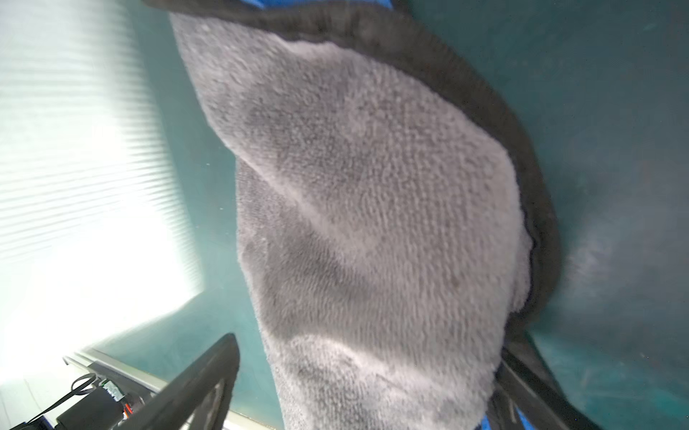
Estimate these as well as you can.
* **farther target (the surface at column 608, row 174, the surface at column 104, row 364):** the surface at column 104, row 364
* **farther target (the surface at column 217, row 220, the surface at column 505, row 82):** the surface at column 217, row 220
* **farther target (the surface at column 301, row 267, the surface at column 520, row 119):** the surface at column 301, row 267
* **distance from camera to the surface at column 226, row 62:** 0.079 m
